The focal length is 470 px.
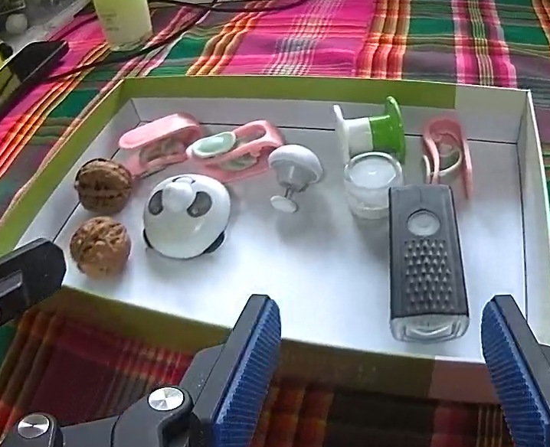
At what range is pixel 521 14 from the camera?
1.098 feet

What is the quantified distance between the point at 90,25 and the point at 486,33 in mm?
425

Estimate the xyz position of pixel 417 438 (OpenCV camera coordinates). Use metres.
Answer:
(0.045, 0.075, 0.145)

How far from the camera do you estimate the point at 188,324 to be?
15.6 centimetres

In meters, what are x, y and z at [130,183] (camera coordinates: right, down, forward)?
(-0.079, -0.020, 0.247)

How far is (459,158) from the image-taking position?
209 mm

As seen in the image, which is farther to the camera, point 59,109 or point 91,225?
point 59,109

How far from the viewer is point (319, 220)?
8.65 inches

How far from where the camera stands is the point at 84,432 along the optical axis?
0.079m

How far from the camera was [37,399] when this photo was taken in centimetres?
18.5

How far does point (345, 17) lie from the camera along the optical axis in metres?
0.367

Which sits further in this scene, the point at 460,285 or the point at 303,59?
the point at 303,59

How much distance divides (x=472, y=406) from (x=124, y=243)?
16.4 cm

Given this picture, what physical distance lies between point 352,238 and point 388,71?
14.3 cm

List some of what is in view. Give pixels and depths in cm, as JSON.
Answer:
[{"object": "green-and-white spool", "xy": [373, 132], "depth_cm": 21.8}, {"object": "small jar", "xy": [373, 182], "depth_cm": 20.4}, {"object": "white panda-faced gadget", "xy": [187, 216], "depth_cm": 21.2}, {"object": "white knob", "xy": [294, 167], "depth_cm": 22.1}, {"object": "black flashlight", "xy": [428, 261], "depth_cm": 16.4}]

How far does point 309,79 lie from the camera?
0.241m

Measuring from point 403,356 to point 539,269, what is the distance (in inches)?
2.70

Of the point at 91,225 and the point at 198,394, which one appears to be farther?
the point at 91,225
